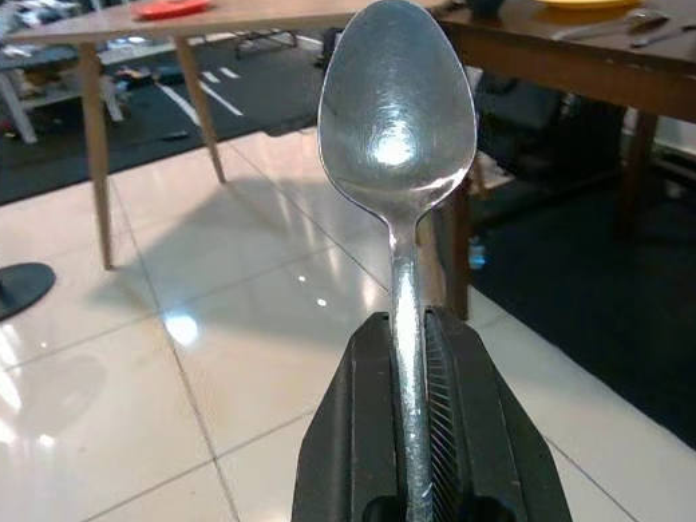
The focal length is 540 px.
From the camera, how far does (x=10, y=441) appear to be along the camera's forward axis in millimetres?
1113

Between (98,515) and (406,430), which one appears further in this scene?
(98,515)

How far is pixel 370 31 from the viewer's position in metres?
0.129

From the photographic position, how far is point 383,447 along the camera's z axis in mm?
70

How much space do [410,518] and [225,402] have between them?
112.8cm

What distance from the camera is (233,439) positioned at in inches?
41.08

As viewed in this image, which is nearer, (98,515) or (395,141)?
(395,141)

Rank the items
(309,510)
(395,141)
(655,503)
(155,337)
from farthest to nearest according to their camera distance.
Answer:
(155,337) → (655,503) → (395,141) → (309,510)

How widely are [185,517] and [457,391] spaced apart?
974 millimetres

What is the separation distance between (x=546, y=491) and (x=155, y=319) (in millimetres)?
1461

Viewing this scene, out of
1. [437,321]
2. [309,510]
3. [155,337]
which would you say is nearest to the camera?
[309,510]

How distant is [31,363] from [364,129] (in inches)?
57.26

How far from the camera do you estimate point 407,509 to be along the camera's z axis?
71 mm

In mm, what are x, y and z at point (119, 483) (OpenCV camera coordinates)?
(-414, 404, 986)

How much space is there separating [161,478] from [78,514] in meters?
0.143

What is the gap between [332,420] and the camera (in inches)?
3.00

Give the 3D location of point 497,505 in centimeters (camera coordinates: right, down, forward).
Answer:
(1.8, 2.9, 6.4)

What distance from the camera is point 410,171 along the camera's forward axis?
0.122 metres

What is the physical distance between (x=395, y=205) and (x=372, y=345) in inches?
1.63

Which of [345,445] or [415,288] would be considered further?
[415,288]

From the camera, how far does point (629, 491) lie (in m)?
0.860

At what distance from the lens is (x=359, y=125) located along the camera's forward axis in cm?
12.5

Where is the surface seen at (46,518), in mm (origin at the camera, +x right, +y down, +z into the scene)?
(-524, 447, 945)
